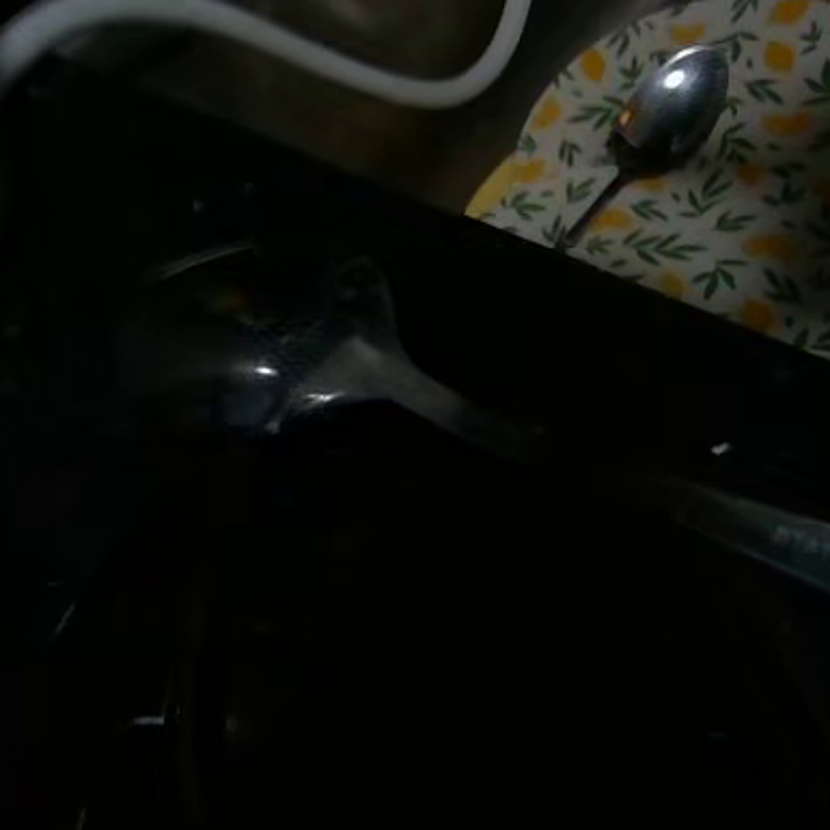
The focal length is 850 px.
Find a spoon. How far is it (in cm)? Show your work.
Position in the image: (671, 115)
Opposite edges: (613, 134), (672, 169)
Span in pixels = √((672 − 613)² + (169 − 134)²) = 69 px
Physical span ≈ 3.0 cm
Distance = focal length × physical span ÷ span in pixels = 850 × 3.0 ÷ 69 = 37.0 cm
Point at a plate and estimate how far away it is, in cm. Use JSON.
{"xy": [824, 190], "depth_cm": 34.5}
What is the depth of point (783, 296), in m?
0.324
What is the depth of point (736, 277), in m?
0.334
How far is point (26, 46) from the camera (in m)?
0.208
